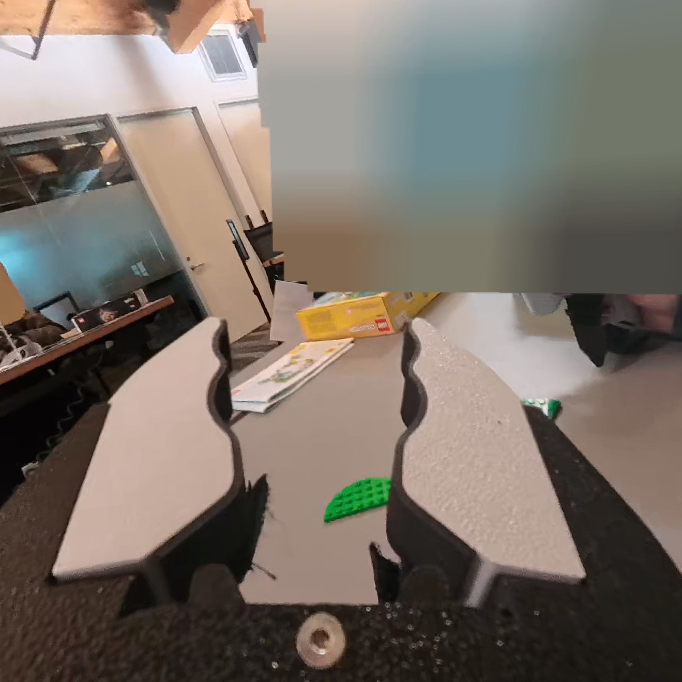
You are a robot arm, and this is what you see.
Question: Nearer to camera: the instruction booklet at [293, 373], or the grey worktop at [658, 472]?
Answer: The grey worktop is nearer.

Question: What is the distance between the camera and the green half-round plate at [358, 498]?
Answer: Approximately 30.4 cm.

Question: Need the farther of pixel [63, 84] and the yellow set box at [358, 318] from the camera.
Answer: I think pixel [63, 84].

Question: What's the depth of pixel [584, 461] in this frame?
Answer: It's roughly 8.1 cm from the lens.

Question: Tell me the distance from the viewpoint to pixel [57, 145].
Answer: Maybe 347.6 cm.

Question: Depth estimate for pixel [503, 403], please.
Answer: Its depth is about 9.4 cm.

